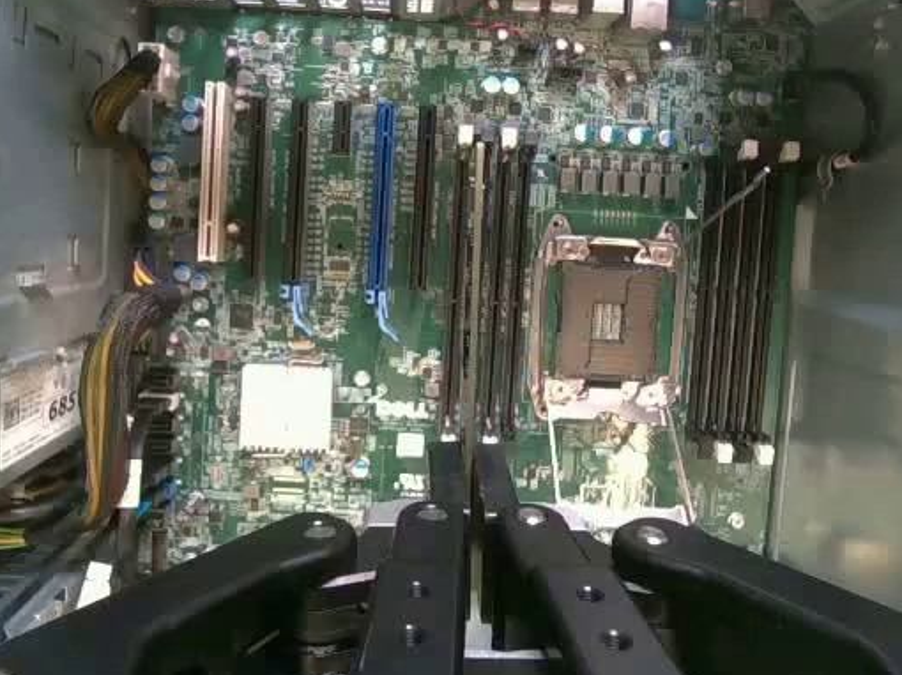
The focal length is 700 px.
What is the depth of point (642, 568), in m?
0.10
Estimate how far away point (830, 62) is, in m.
0.33
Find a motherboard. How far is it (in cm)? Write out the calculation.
Position in the image: (464, 230)
Edge pixels: (176, 280), (788, 265)
Size in pixels = sqrt((788 - 176)^2 + (280 - 265)^2) = 612 px
Physical size ≈ 30.4 cm
Distance = focal length * physical size / size in pixels = 700 * 30.4 / 612 = 34.8 cm
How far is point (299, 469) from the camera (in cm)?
34.8
